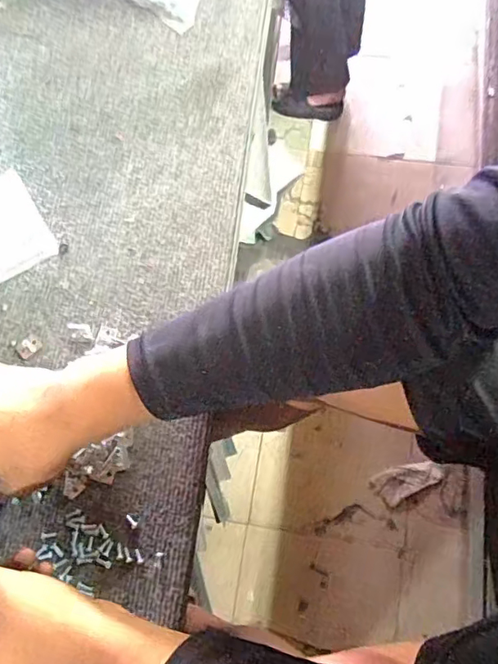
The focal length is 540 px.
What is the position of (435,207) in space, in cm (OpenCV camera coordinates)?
(10.2, -6.5, 32.5)

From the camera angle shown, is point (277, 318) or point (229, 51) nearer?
point (277, 318)

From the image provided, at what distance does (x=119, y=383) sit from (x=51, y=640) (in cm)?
15.7

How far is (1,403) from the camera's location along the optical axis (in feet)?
1.11

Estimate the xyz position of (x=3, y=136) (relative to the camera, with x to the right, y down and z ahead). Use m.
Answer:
(-0.255, -0.195, 0.559)

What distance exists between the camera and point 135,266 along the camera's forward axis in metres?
0.51

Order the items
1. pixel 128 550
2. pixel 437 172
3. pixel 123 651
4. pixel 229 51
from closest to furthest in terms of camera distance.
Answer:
pixel 123 651
pixel 128 550
pixel 229 51
pixel 437 172

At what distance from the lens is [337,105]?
6.233 ft

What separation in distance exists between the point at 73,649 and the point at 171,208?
393 millimetres

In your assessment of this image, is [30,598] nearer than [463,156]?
Yes

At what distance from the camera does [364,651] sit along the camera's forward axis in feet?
1.18

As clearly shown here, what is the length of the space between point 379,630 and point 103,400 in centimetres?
129.5

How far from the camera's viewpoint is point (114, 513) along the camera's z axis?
41.1cm

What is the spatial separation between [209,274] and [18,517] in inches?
10.68

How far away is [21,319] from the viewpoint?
0.48 metres

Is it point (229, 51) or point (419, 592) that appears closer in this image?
point (229, 51)

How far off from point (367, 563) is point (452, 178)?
127.3 centimetres

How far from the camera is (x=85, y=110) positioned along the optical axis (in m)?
0.58

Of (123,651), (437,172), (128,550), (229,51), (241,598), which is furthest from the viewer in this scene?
(437,172)

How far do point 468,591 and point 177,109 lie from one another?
1.34 m

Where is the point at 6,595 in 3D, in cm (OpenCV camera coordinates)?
(-14.5, 15.8, 28.7)

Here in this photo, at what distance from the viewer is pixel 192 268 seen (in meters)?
0.51

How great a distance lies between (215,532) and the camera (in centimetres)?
136.3
